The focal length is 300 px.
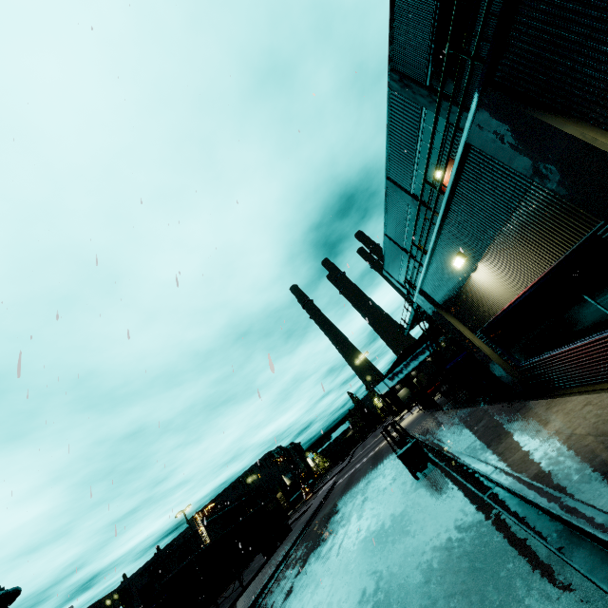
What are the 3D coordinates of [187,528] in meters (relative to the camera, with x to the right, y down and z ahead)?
(-24.12, 46.56, 63.00)

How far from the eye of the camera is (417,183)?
21.4m

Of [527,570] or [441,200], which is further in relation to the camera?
[441,200]

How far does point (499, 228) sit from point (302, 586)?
14.2 meters

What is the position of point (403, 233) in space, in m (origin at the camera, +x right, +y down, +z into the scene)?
(9.07, -6.46, 27.77)

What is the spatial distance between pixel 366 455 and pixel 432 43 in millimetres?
45629

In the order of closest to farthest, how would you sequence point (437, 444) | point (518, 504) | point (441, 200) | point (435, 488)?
point (518, 504) → point (435, 488) → point (437, 444) → point (441, 200)

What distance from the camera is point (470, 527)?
20.7 feet

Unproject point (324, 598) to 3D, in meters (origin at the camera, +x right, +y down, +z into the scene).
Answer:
(0.60, 8.69, 8.96)

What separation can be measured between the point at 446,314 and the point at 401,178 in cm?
1476

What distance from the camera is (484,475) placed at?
731 cm

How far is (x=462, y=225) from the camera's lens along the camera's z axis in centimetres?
731

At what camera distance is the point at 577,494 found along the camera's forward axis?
4.34 meters

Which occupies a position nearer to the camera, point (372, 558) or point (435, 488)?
point (372, 558)

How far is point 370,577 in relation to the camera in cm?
791

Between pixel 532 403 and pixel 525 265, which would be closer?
pixel 525 265

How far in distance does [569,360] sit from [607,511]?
4842mm

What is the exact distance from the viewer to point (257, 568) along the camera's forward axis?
28.0 meters

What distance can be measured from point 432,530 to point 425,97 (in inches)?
720

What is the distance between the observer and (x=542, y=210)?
17.3ft

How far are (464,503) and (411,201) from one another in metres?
20.3

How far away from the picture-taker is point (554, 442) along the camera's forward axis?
6102 millimetres

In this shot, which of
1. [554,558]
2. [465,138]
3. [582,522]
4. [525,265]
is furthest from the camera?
[525,265]
